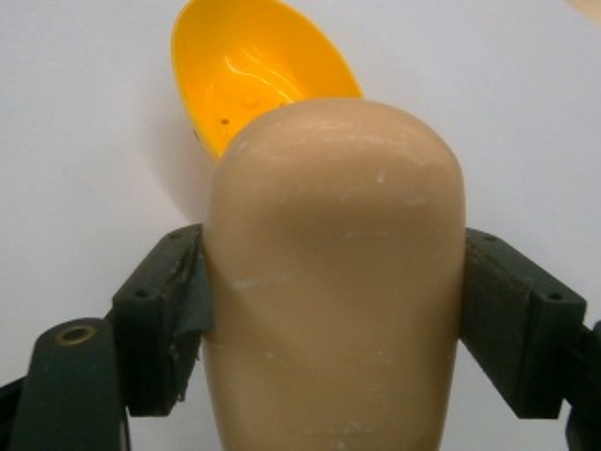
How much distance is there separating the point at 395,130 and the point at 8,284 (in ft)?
0.635

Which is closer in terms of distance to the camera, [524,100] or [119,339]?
[119,339]

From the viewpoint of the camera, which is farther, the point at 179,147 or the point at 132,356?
the point at 179,147

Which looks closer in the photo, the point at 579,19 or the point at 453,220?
the point at 453,220

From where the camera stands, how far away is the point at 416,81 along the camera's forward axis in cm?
27.0

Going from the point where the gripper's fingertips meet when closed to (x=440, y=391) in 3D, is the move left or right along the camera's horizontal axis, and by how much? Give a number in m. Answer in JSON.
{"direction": "right", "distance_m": 0.025}

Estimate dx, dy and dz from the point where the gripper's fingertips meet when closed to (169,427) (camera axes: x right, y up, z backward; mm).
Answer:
(-62, -81, -61)

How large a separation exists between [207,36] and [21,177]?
12.1 cm

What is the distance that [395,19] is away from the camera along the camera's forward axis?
291mm

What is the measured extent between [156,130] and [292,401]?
0.622 ft

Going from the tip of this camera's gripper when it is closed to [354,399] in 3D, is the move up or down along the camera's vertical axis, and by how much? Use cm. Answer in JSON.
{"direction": "down", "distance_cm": 2.9}

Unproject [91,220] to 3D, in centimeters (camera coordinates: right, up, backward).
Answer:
(-10.6, 0.2, -20.3)

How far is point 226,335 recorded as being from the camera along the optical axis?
8.6cm

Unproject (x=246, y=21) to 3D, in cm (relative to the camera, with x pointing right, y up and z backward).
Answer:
(-2.8, 10.7, -21.2)

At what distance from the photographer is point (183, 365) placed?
76 millimetres

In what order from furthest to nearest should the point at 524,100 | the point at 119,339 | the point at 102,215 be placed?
the point at 524,100 > the point at 102,215 > the point at 119,339

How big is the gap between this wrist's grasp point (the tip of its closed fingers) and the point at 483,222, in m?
0.156

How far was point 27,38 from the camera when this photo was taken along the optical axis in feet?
0.799

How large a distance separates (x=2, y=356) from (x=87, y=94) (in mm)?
146

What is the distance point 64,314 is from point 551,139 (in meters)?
0.297

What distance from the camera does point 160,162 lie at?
22.2cm

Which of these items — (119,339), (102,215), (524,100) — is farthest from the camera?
(524,100)

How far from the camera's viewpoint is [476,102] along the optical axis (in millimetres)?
270

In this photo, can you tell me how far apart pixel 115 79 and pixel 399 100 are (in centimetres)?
17.5

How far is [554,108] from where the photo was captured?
0.277 m

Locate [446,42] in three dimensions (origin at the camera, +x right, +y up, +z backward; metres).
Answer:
(0.102, 0.129, -0.289)

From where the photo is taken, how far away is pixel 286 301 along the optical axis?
0.263ft
